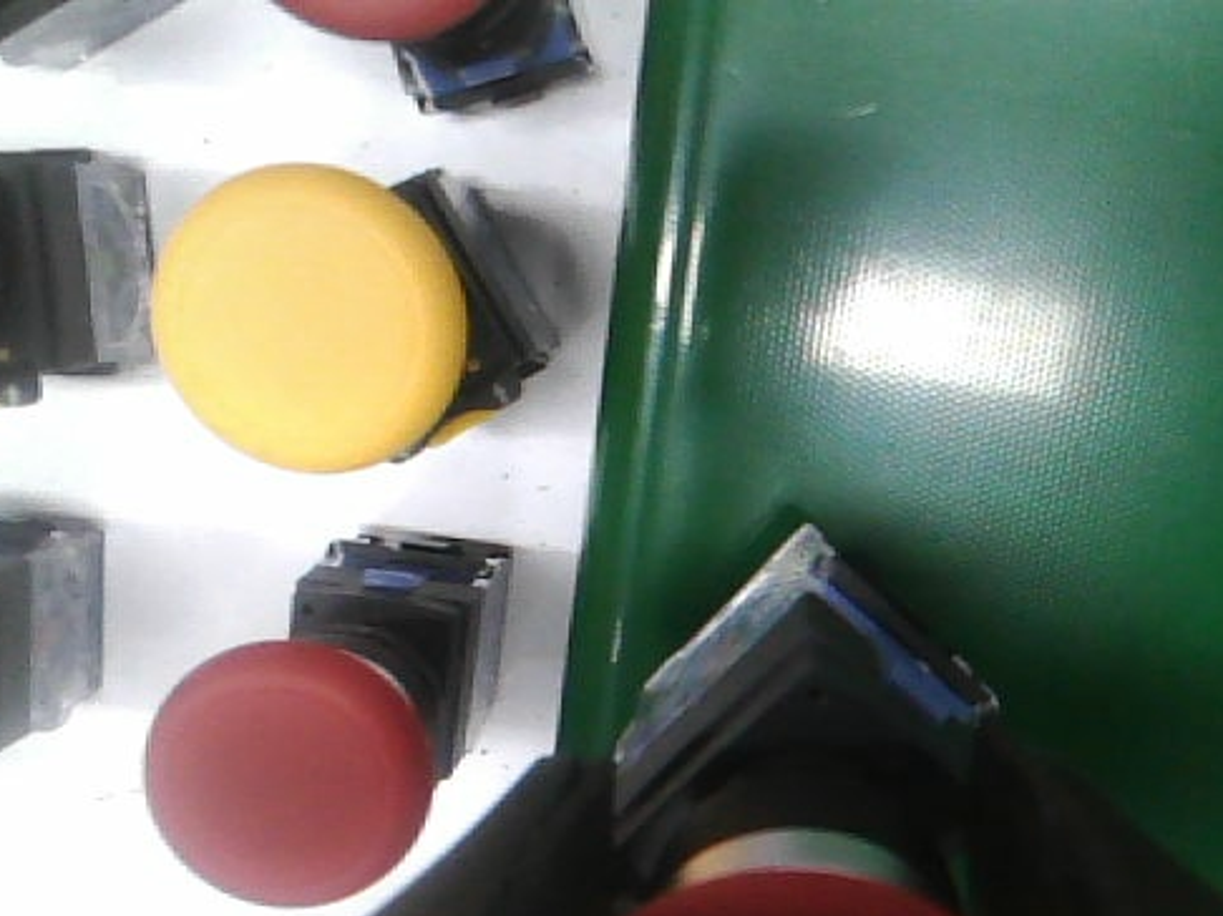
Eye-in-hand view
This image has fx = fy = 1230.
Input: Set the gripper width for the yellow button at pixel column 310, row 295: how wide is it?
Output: Looks like 3.8 centimeters.
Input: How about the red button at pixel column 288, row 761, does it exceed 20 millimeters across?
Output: yes
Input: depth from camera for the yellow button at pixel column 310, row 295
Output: Somewhere near 15.3 centimeters.
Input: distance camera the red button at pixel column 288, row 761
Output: 16.5 centimeters or so.
